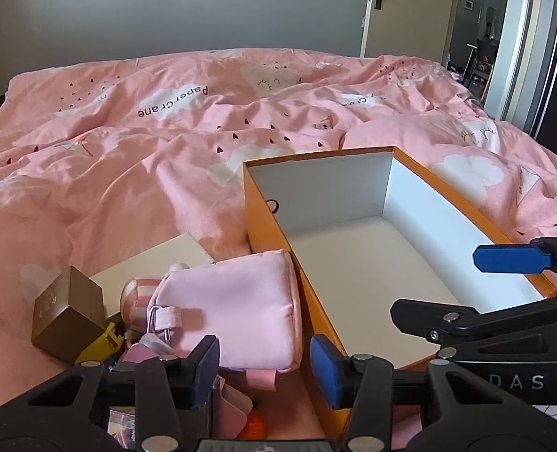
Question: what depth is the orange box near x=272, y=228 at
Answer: 31.5 cm.

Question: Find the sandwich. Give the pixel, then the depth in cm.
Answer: I don't see the sandwich anywhere in the frame.

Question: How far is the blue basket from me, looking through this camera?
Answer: I don't see the blue basket anywhere in the frame.

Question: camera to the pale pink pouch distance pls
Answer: 25.2 cm.

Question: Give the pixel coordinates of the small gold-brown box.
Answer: x=66, y=315

